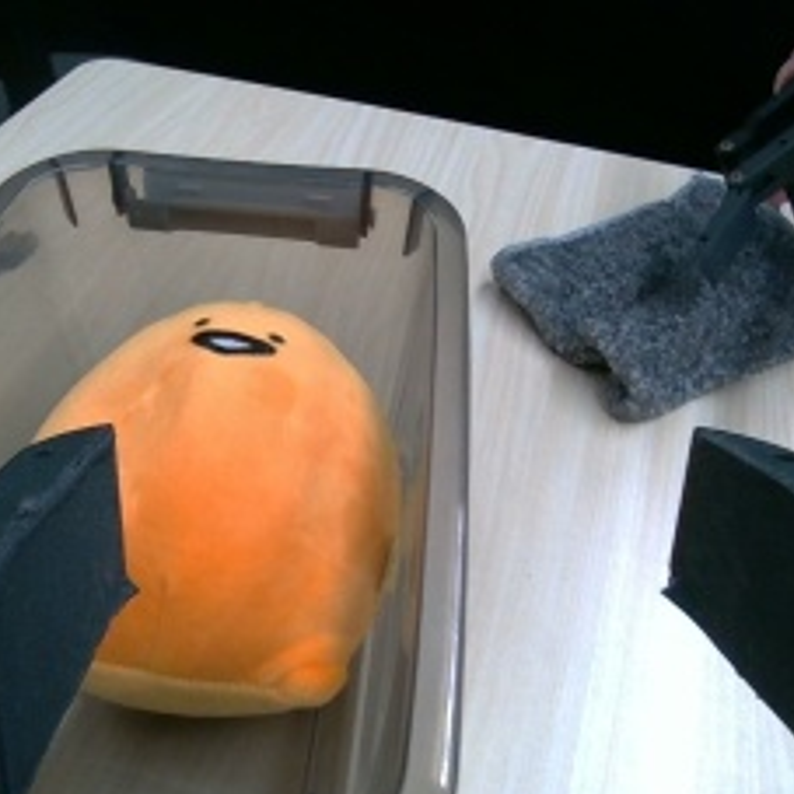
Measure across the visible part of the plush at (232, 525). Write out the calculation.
Physical size ≈ 13.1 cm
Edge pixels: (194, 309), (266, 712)
Size in pixels = sqrt((266 - 194)^2 + (712 - 309)^2) = 409 px
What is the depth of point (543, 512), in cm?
33.5
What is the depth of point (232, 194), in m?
0.283
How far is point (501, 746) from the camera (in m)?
0.270
